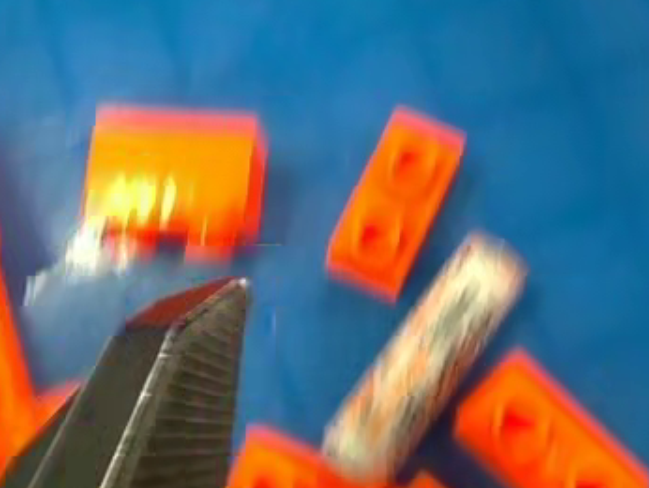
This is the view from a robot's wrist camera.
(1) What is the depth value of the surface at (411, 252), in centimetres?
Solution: About 14.6 centimetres from the camera.
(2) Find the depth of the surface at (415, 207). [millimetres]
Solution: 148 millimetres, roughly.
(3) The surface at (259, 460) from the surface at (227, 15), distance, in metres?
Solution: Just about 0.093 metres.
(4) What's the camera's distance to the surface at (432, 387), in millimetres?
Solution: About 136 millimetres.
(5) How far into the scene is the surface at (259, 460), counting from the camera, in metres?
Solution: Around 0.134 metres.
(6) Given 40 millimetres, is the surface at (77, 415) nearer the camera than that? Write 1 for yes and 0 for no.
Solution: 0
